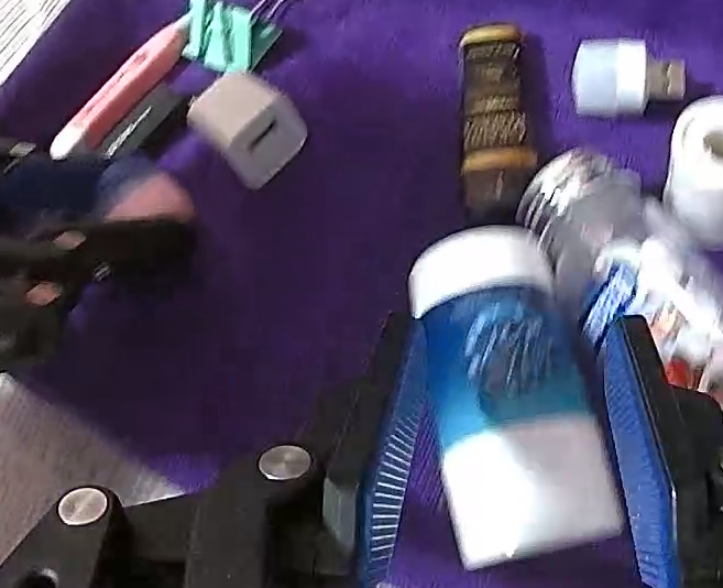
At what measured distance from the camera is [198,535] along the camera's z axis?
74mm

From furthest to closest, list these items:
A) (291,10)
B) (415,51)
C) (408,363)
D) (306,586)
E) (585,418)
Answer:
(291,10), (415,51), (585,418), (408,363), (306,586)

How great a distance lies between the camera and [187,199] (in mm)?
240

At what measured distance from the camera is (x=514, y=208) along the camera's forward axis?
7.39 inches

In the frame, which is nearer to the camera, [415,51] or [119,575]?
[119,575]

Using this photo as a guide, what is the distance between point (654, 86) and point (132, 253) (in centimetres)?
16.7

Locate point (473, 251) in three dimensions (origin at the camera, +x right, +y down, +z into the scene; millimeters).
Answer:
(26, -10, 156)

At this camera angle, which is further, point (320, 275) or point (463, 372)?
point (320, 275)

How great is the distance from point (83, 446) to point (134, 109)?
0.433ft

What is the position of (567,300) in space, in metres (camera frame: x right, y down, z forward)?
(0.049, 0.002, 0.159)

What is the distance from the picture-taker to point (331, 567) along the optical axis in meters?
0.07

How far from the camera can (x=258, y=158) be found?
223 millimetres

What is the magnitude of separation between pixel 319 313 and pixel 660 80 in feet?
0.42

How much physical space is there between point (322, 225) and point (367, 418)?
0.13 meters

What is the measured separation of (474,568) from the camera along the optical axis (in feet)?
0.50

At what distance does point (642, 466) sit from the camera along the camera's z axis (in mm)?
88

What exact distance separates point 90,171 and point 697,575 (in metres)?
0.22

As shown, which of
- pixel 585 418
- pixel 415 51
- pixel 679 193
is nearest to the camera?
pixel 585 418

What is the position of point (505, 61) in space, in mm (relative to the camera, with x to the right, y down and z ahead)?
(47, -77, 211)

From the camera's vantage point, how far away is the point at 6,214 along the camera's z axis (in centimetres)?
21.1

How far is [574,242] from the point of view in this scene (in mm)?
157

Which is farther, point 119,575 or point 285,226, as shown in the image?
point 285,226

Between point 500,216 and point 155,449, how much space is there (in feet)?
0.42
